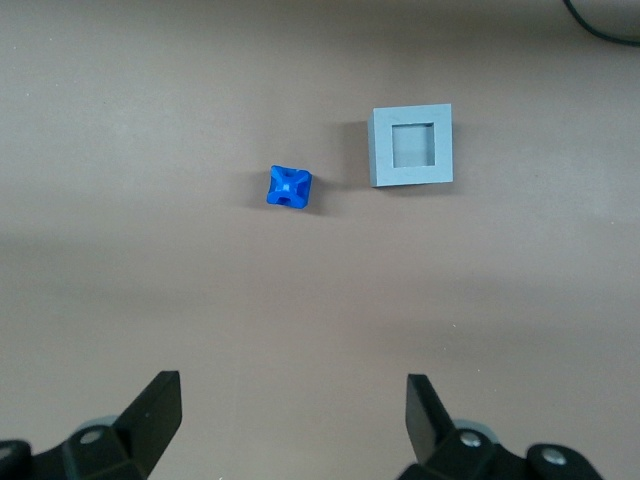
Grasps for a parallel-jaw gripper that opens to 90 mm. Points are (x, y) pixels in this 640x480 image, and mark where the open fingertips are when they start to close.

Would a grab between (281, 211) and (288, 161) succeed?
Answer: Yes

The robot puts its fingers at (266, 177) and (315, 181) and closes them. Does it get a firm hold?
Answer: Yes

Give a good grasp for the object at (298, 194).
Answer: [[263, 184], [317, 190]]

